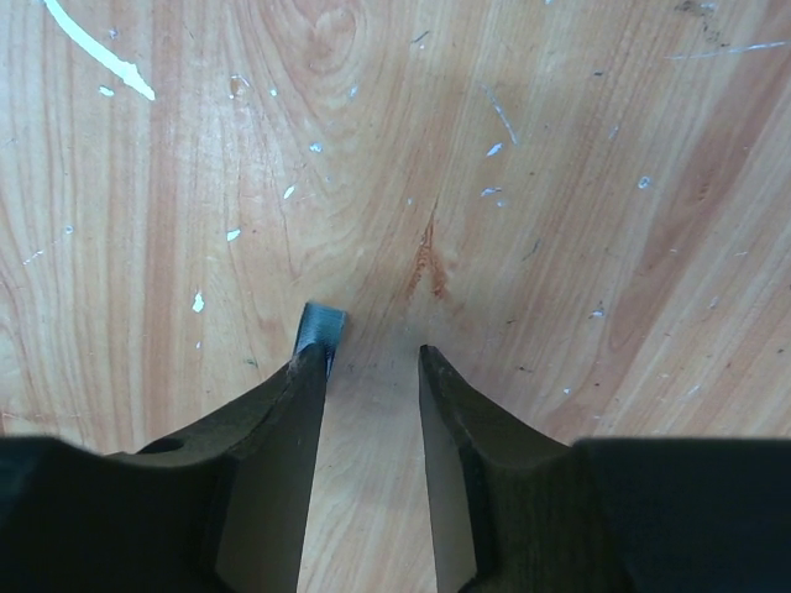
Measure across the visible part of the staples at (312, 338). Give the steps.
Physical size: about 1.3 cm
Opposite edges: (297, 334), (338, 345)
Size in the image = sqrt((338 - 297)^2 + (345 - 334)^2) = 42 px
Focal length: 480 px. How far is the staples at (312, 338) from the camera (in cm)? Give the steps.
Distance from the camera = focal length * physical size / size in the image = 480 * 1.3 / 42 = 14.9 cm
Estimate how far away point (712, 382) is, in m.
0.15
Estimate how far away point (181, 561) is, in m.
0.05
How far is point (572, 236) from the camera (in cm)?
13.1
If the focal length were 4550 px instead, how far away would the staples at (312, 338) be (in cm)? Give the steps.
Distance from the camera = focal length * physical size / size in the image = 4550 * 1.3 / 42 = 140.8 cm
